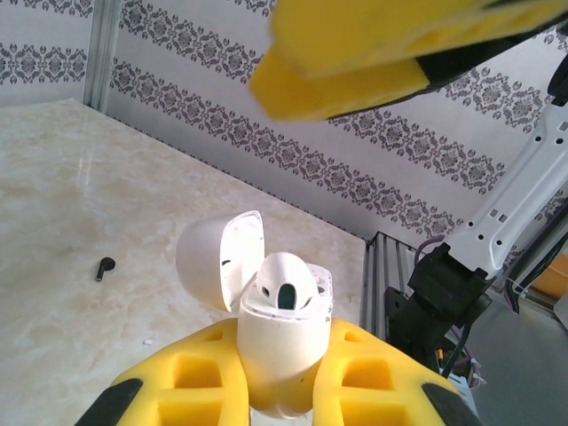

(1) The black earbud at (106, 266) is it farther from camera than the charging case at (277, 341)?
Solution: Yes
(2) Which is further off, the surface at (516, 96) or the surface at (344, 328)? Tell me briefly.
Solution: The farther one is the surface at (516, 96).
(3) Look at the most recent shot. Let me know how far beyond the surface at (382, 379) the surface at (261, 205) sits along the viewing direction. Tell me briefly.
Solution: 60.4 cm farther.
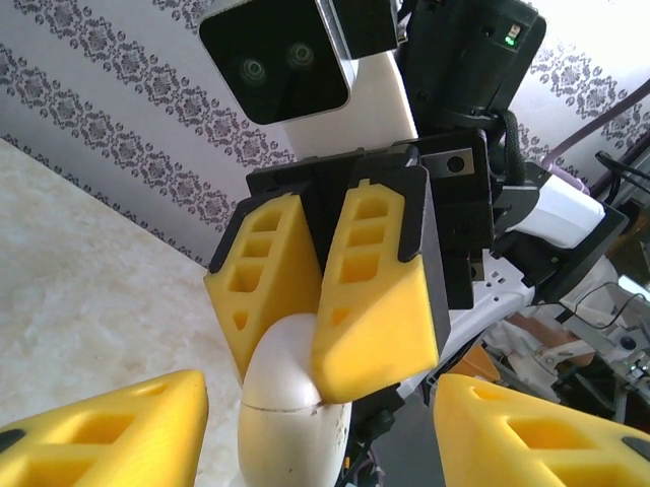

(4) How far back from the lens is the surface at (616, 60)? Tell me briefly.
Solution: Maybe 63.7 cm.
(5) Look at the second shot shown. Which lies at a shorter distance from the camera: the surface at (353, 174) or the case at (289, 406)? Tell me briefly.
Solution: That's the case at (289, 406).
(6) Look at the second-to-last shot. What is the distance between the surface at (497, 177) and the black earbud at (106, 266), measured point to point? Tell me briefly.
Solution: Straight line: 69.6 cm.
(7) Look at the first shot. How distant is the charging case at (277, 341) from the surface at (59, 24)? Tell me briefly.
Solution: About 83.2 cm, straight-line.
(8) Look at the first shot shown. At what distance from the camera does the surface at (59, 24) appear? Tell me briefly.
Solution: I'd say 66.8 cm.
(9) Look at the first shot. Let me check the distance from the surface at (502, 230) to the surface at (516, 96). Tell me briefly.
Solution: approx 37.6 cm
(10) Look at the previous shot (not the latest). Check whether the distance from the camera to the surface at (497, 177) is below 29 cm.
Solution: No
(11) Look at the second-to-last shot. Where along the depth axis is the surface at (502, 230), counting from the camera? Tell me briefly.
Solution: The surface at (502, 230) sits about 38.0 cm away.
